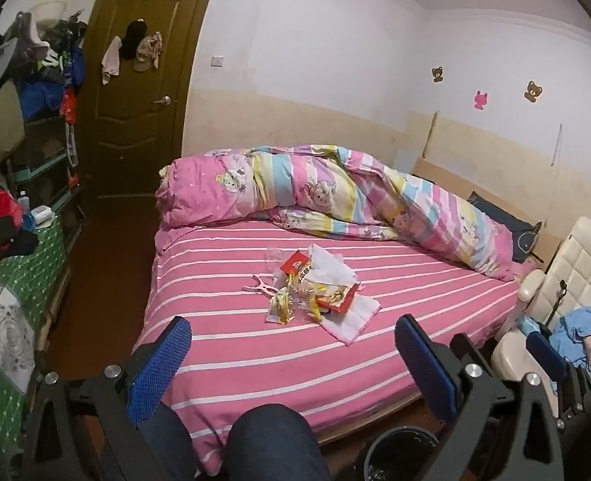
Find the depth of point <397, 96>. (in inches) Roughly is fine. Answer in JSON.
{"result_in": 83}
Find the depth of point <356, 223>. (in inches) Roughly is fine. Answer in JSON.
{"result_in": 40}
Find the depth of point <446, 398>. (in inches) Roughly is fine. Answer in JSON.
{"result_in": 3}
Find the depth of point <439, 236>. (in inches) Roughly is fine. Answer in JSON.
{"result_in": 39}
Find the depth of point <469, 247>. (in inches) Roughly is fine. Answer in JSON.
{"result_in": 39}
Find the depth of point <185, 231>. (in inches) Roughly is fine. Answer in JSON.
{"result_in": 32}
